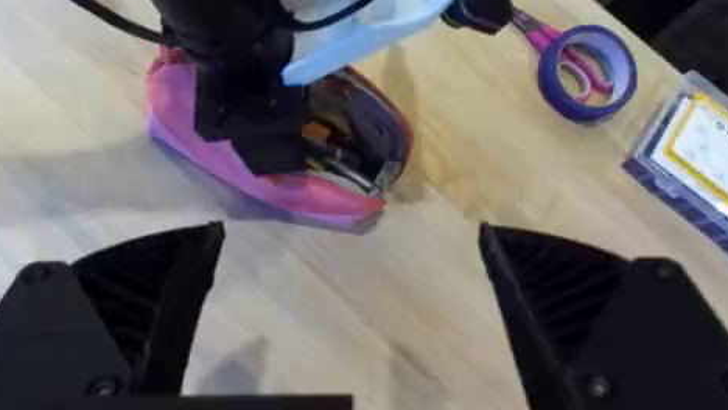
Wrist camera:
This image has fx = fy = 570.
What distance separates the spot at (669, 58) from the camera? No need to be exact. Don't use digits.
one hundred eighty-two centimetres
What distance separates the spot at (5, 284) from the camera? No need to be exact. Don't use digits.
forty-three centimetres
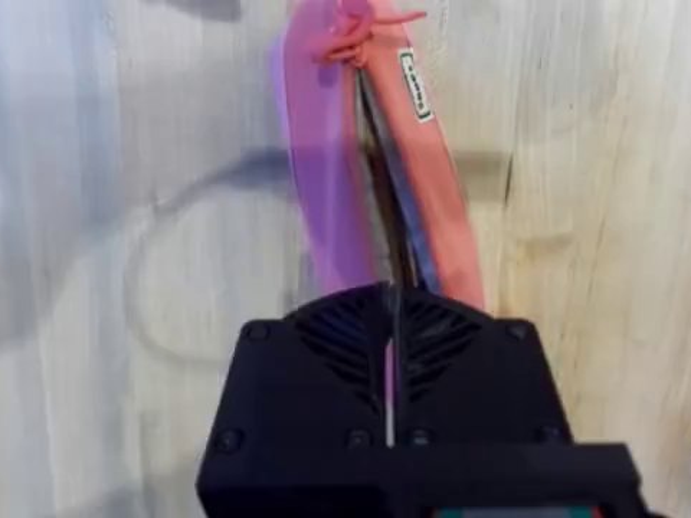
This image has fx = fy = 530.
What distance separates the spot at (272, 216) from the camera? No need to be exact. Don't use digits.
thirty-two centimetres
What distance separates the spot at (616, 287) from the camera? No need to be exact. Don't use digits.
thirty-four centimetres
